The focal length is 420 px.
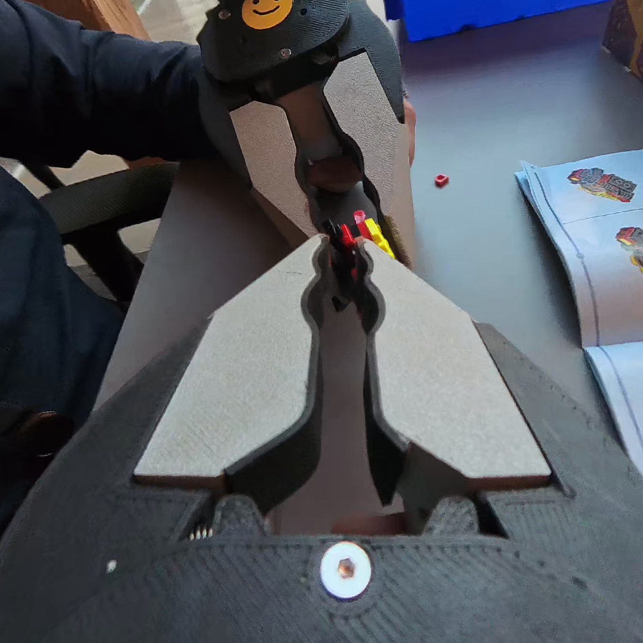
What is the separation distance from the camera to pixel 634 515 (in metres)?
0.060

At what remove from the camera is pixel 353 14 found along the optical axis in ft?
0.592

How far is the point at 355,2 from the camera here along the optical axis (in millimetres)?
181

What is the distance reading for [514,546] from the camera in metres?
0.054

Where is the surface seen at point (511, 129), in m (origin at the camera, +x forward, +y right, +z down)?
(0.280, 0.136, -0.138)

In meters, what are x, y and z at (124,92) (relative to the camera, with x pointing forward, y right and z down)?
(0.348, -0.166, -0.195)

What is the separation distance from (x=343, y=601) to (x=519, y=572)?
2.1 cm

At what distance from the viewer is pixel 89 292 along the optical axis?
1.246ft

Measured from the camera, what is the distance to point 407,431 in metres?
0.072

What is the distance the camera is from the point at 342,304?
0.586 feet

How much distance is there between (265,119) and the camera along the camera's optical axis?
0.184 m

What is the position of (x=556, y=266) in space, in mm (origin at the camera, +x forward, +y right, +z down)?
(215, 126, -31)

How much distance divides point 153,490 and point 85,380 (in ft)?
0.971

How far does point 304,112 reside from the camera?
20.7cm
